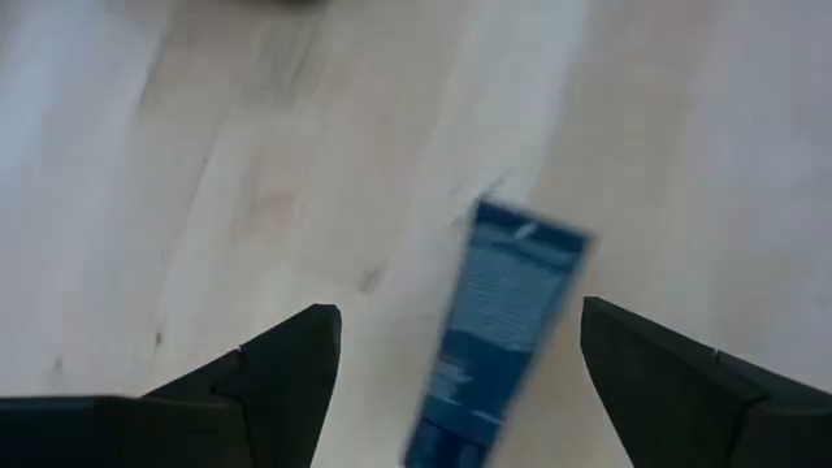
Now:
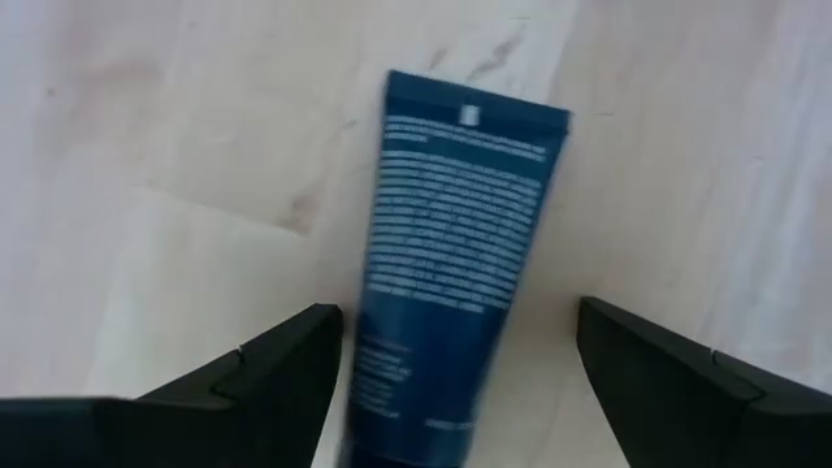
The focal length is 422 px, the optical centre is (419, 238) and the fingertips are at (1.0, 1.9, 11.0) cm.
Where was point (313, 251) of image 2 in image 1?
[378, 306]
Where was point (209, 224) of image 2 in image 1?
[312, 287]
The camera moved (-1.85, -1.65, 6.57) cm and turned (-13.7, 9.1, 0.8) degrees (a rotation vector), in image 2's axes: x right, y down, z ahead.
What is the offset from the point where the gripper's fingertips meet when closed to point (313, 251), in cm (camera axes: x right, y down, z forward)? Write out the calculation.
Same point in image 1: (378, 306)
Lens distortion: small
With the camera's turn undone = (378, 306) rotated by (13.7, -9.1, -0.8) degrees = (309, 206)
Parallax in y = 206 − 251 = -45 px
Pixels from centre = 206 − 238 = -32 px
Depth = (focal length × move down − pixels from centre × move ahead) ÷ parallax = (422 × (-1.65) − (-32) × 6.57) ÷ (-45) = (-696.3 − (-210.24)) ÷ (-45) = -486.06 ÷ (-45) = 10.8 cm
Right of the camera = (x − centre x) × depth ÷ focal length = (313 − 419) × 10.8 ÷ 422 = -2.7 cm
Down from the camera = (y − centre y) × depth ÷ focal length = (251 − 238) × 10.8 ÷ 422 = 0.3 cm
From the fingertips = (right, down, depth) − fingertips = (-2.7, 0.3, 10.8) − (1.0, 1.9, 11.0) = (-3.7, -1.6, -0.2) cm
Would the fingertips close on that exact spot? maybe
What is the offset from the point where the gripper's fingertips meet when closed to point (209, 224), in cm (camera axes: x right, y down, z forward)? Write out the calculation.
Same point in image 1: (312, 287)
Lens distortion: small
With the camera's turn undone = (312, 287) rotated by (13.7, -9.1, -0.8) degrees = (237, 187)
Parallax in y = 187 − 224 = -37 px
Pixels from centre = 187 − 238 = -51 px
Depth = (focal length × move down − pixels from centre × move ahead) ÷ parallax = (422 × (-1.65) − (-51) × 6.57) ÷ (-37) = (-696.3 − (-335.07)) ÷ (-37) = -361.23 ÷ (-37) = 9.8 cm
Right of the camera = (x − centre x) × depth ÷ focal length = (209 − 419) × 9.8 ÷ 422 = -4.9 cm
Down from the camera = (y − centre y) × depth ÷ focal length = (224 − 238) × 9.8 ÷ 422 = -0.3 cm
From the fingertips = (right, down, depth) − fingertips = (-4.9, -0.3, 9.8) − (1.0, 1.9, 11.0) = (-5.9, -2.2, -1.2) cm
Would the fingertips close on that exact spot? no
